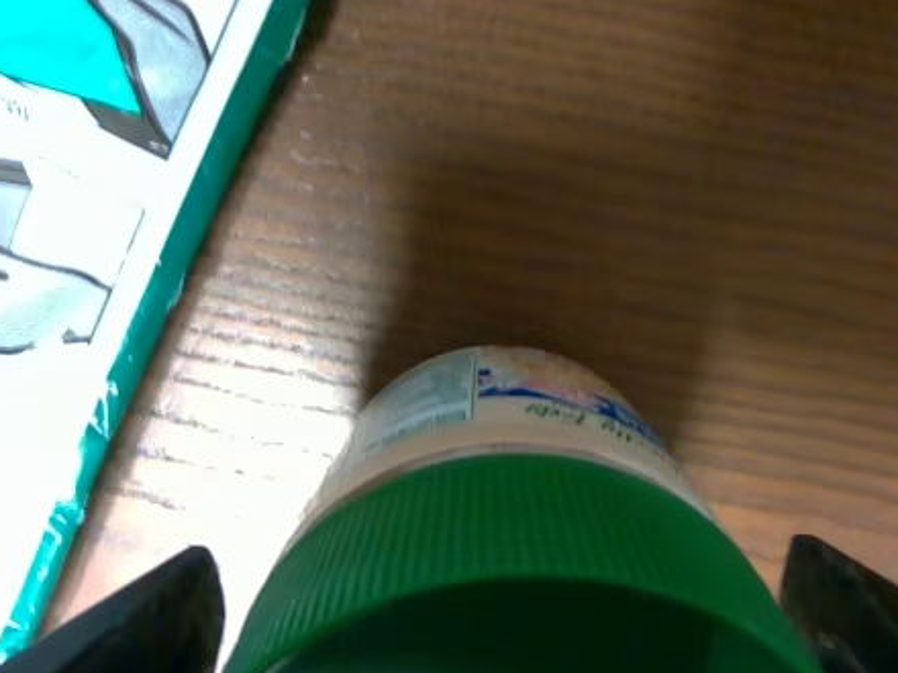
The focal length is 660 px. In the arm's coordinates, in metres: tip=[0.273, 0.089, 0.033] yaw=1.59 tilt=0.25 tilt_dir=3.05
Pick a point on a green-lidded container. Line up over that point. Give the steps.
Green-lidded container: at (499, 567)
Going straight down, the gripper lands at: (484, 486)
Error right in the picture ≈ 0.000 m
Error up in the picture ≈ 0.024 m (measured in the arm's xy plane; from this camera angle, the point appears below the landing spot)
Picture right, in the arm's axes = (cos(yaw), sin(yaw)) = (cos(1.59), sin(1.59)) = (-0.019, 1.000)
Picture up, in the arm's axes = (-sin(yaw), cos(yaw)) = (-1.000, -0.019)
Move = error right × picture right + error up × picture up = 0.000 × (-0.019, 1.000) + 0.024 × (-1.000, -0.019) = (-0.024, 0.000) m
New position = tip + move = (0.273, 0.089) + (-0.024, 0.000) = (0.249, 0.089) m
Length of the move = √((-0.024)² + 0.000²) = 0.024 m
Lined up to begin with (within 0.02 m)? 0.024 ≥ 0.02, so no
